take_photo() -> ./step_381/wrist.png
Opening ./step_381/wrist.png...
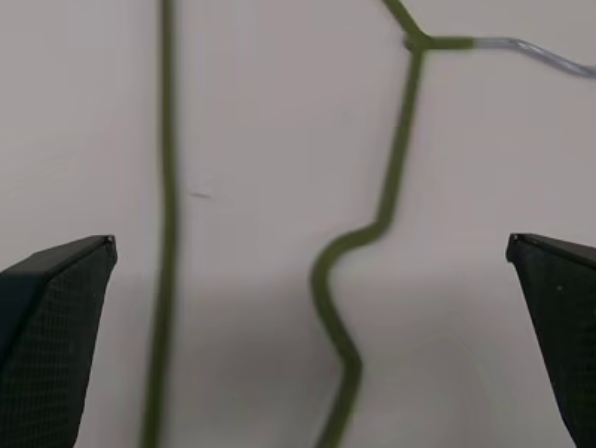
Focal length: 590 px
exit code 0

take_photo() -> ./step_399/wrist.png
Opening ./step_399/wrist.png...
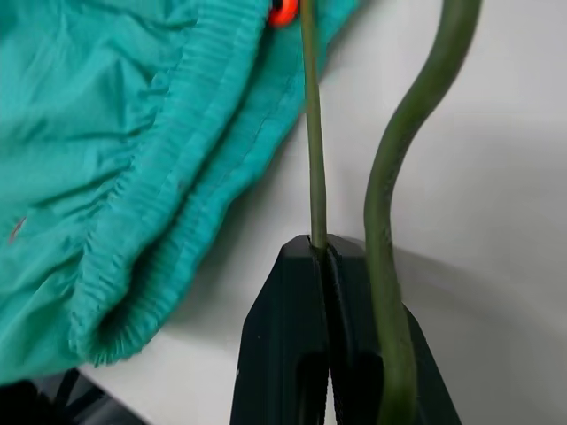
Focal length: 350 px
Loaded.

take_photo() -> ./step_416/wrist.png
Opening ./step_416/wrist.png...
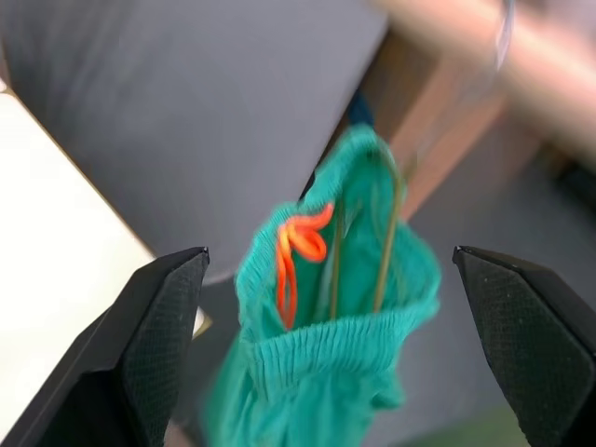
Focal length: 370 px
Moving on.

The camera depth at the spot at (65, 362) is 2.5 in.
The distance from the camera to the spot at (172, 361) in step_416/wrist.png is 3.1 in.
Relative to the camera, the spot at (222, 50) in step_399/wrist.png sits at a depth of 3.5 in.
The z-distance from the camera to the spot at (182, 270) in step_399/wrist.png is 3.4 in.
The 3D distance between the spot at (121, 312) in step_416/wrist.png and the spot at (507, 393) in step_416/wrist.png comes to 3.3 in.
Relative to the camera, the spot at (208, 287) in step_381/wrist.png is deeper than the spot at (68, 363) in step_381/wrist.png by 2.4 in.
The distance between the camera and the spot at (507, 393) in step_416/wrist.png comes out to 3.2 in.
